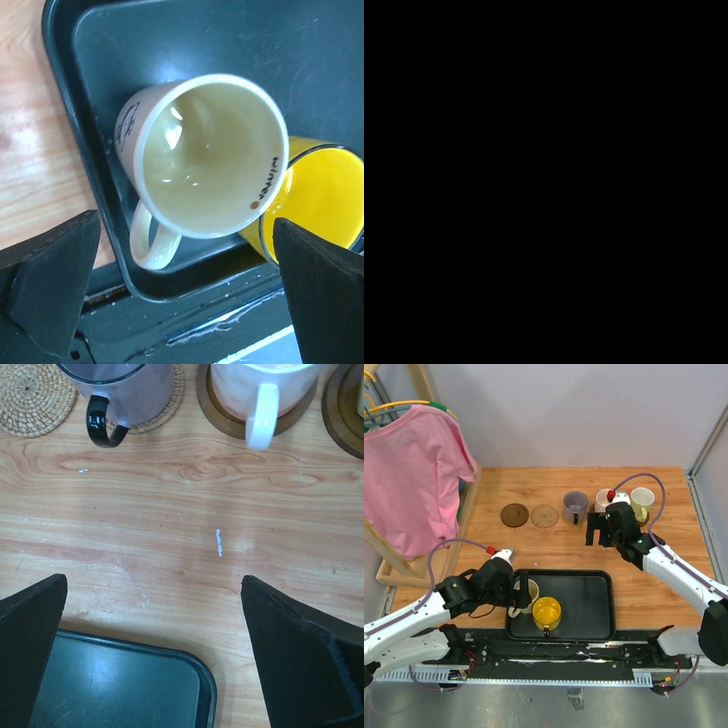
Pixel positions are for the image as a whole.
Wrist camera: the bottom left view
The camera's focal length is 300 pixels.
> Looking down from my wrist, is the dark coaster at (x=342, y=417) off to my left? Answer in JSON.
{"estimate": false}
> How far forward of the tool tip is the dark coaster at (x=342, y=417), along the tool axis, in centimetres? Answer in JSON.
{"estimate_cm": 17.5}
